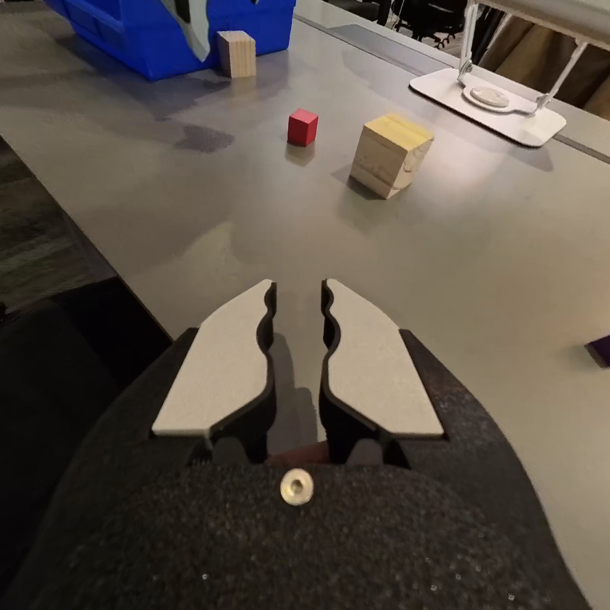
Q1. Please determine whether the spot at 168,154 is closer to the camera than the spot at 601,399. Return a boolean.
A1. false

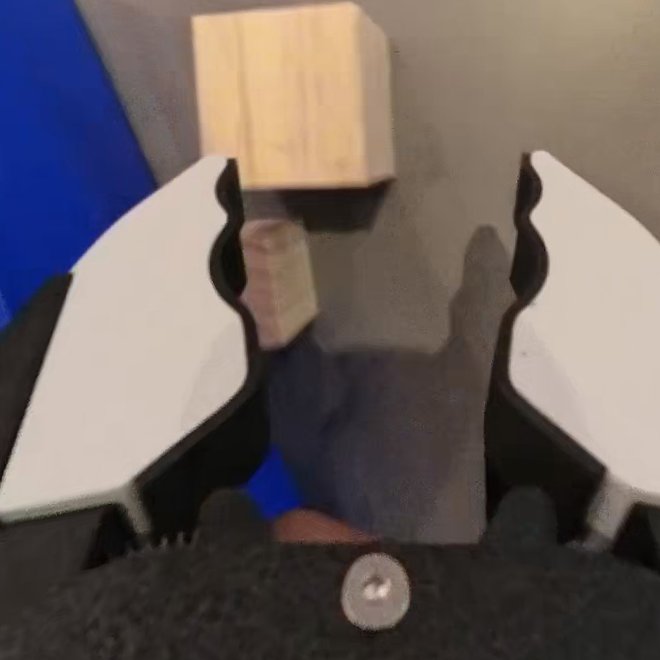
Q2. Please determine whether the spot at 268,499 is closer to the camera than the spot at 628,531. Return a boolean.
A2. false

